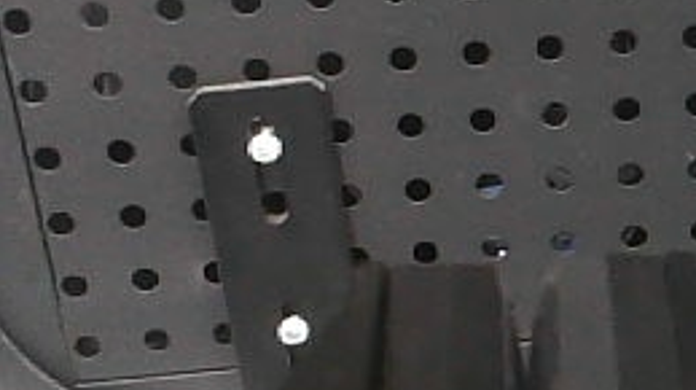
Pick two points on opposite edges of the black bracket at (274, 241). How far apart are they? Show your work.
Real size ≈ 3.0 cm
Edge pixels: (219, 252), (351, 227)
Size in pixels = √((351 - 219)² + (252 - 227)²) = 134 px
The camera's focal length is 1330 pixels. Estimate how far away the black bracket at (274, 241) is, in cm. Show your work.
Distance = focal length · real size / size in pixels = 1330 · 3.0 / 134 = 29.8 cm
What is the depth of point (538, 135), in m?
0.293
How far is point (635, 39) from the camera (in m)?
0.286
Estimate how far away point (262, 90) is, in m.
0.286
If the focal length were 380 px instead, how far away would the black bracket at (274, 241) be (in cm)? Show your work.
Distance = focal length · real size / size in pixels = 380 · 3.0 / 134 = 8.5 cm
